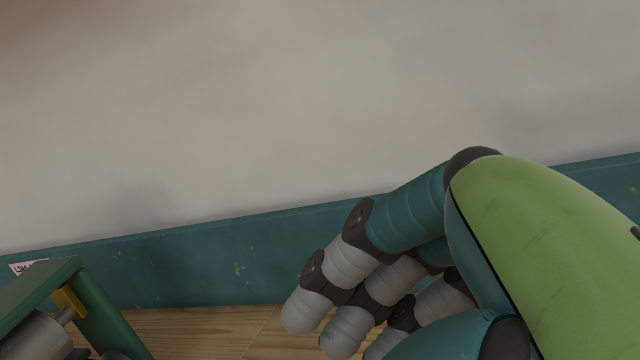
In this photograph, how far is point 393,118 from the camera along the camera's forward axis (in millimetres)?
717

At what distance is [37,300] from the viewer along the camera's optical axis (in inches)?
28.86

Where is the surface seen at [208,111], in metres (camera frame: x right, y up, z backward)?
(-0.159, 0.098, -0.846)

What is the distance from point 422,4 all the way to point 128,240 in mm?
675

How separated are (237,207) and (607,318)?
86.8 cm

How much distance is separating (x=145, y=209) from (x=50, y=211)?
0.28 metres

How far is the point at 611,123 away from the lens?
0.61m

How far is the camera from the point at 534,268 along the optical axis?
0.10 metres

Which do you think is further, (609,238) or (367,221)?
(367,221)

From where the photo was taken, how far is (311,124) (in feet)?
2.55

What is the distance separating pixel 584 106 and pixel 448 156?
164mm

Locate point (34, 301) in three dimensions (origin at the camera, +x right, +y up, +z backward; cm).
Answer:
(-35.1, -14.9, -73.0)

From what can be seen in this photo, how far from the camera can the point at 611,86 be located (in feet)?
1.92

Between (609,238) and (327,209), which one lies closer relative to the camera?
(609,238)

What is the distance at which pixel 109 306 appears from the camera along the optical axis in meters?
0.81

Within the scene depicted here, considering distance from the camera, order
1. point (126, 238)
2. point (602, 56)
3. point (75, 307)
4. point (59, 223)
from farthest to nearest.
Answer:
point (59, 223) > point (126, 238) > point (75, 307) > point (602, 56)

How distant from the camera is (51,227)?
1226 millimetres

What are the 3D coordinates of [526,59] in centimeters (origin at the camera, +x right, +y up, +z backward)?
(21.1, 12.3, -60.8)

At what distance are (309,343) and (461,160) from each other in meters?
0.72

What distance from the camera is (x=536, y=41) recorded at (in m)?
0.59

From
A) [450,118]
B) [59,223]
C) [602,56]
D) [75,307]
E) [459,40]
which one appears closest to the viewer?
[602,56]

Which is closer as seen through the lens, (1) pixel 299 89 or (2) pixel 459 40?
(2) pixel 459 40

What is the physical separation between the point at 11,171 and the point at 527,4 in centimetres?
101.6
